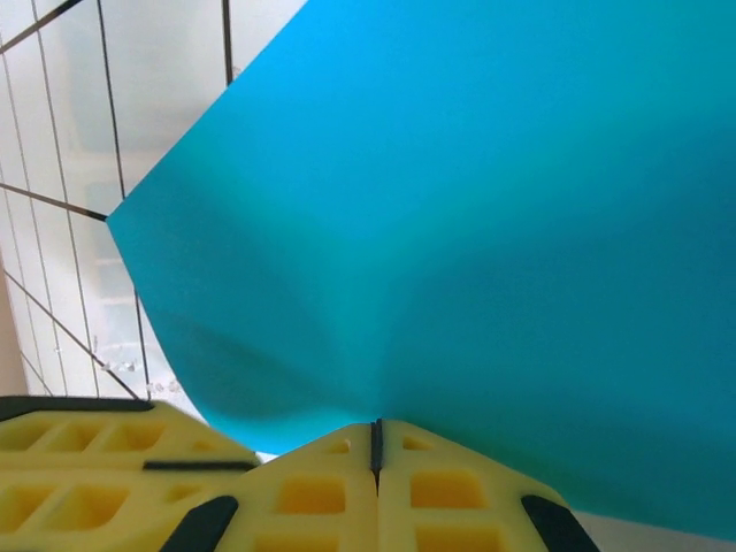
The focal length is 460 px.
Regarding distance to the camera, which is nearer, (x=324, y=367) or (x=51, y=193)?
(x=324, y=367)

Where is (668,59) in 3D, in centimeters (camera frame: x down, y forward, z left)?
(-2.9, 5.9, -3.9)

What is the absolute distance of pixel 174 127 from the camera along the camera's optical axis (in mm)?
162

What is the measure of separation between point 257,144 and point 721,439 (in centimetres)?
10.8

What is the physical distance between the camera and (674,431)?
69 millimetres

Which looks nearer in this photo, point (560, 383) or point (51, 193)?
point (560, 383)

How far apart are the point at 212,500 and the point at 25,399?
0.074 m

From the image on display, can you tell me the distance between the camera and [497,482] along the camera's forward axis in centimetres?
6.6

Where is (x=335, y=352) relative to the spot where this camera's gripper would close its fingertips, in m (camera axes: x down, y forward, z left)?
(-0.017, 0.016, 0.010)

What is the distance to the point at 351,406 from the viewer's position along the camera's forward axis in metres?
0.108

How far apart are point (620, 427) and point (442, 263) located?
4.0 cm

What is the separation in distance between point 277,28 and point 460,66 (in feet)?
0.201

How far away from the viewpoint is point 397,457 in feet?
0.243

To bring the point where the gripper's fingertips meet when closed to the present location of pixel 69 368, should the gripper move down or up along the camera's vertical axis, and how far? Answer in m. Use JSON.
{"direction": "down", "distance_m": 0.037}

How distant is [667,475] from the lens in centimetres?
7.0

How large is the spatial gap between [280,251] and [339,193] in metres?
0.026

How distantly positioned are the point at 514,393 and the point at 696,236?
39 millimetres

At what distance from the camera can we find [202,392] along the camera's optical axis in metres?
0.155

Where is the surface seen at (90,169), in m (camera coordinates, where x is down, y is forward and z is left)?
(-0.058, 0.235, 0.145)

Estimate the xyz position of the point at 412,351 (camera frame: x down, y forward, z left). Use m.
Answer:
(0.015, 0.095, -0.009)

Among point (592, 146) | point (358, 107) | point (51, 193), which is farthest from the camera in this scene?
point (51, 193)

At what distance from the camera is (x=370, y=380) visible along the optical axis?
10.4 centimetres

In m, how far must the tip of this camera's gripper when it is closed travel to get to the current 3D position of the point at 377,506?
0.032

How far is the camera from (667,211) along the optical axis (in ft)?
0.207

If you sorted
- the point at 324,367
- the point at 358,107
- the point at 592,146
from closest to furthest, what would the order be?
the point at 592,146 < the point at 358,107 < the point at 324,367

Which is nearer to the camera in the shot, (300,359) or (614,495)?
(614,495)

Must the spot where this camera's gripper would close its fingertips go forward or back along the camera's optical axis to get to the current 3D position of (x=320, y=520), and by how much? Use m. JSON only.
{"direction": "back", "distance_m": 0.034}
